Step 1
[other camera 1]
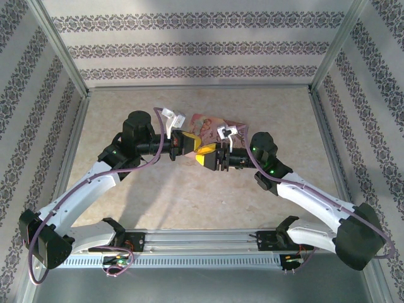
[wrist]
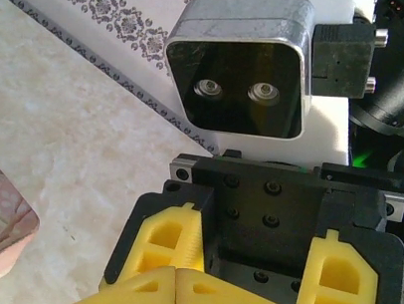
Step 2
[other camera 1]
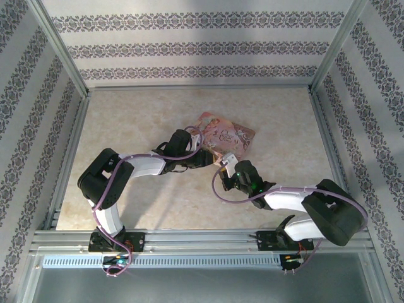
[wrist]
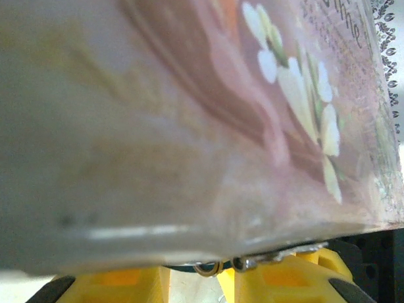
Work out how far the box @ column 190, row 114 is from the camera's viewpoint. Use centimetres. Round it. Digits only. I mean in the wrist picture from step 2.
6

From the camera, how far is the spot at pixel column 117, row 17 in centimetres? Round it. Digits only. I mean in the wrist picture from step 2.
5

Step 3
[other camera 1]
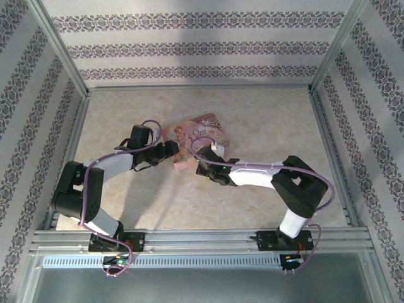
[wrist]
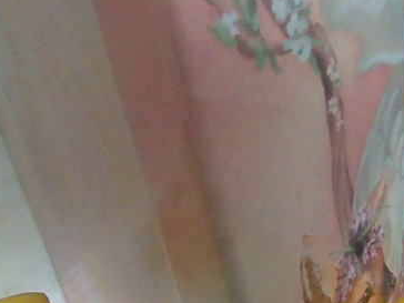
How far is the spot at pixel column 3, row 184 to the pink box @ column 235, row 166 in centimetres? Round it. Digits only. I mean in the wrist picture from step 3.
9

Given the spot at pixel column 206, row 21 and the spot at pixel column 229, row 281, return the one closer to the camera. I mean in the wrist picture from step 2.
spot at pixel column 206, row 21

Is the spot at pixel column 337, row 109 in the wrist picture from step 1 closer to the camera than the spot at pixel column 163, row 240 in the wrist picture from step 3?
No

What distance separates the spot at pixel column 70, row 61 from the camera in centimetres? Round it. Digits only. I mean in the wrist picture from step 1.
66

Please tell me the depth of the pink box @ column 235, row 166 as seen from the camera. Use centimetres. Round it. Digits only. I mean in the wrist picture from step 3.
6

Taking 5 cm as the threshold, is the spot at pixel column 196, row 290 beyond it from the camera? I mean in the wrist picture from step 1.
Yes

